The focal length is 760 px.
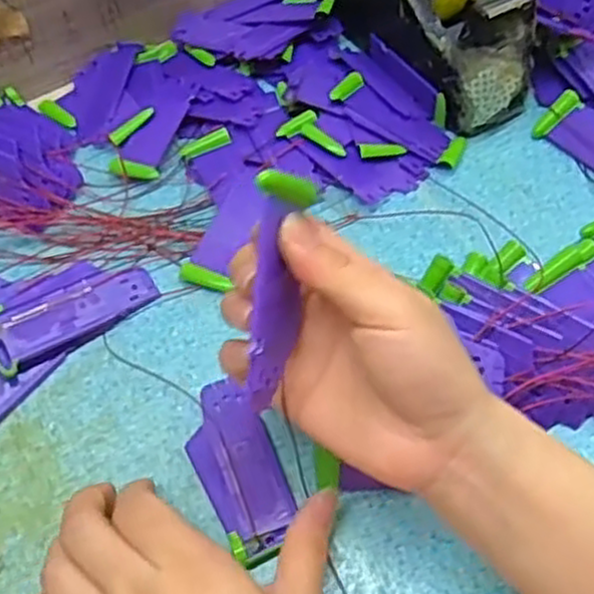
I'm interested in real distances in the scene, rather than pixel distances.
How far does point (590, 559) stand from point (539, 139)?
277mm

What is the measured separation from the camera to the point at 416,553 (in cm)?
34.7

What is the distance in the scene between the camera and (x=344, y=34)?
52.7cm

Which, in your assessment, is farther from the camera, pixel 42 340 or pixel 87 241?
pixel 87 241

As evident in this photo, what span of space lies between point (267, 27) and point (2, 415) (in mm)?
299

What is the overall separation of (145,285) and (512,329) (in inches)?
7.73

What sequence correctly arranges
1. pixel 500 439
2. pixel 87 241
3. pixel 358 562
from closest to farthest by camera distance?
pixel 500 439, pixel 358 562, pixel 87 241

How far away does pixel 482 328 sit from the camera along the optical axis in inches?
14.59

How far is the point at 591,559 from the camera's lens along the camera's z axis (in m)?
0.283

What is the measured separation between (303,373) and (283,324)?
0.032 m

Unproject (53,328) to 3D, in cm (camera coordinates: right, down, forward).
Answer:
(-12.5, 1.6, 40.2)

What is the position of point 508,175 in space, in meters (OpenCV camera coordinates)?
(0.130, -0.075, 0.461)

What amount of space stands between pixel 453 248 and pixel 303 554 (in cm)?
19.6

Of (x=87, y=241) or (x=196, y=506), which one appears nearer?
(x=196, y=506)

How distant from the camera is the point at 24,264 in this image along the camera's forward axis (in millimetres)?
435

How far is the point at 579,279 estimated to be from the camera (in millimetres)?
394

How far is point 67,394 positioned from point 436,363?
0.674 ft

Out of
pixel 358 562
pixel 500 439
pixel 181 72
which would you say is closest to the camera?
pixel 500 439

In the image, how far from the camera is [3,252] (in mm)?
445

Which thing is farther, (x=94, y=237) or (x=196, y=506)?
(x=94, y=237)

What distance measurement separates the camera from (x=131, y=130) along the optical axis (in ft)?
1.559

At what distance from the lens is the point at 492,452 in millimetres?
285

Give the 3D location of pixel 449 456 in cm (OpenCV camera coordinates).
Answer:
(5.7, 5.9, 28.6)
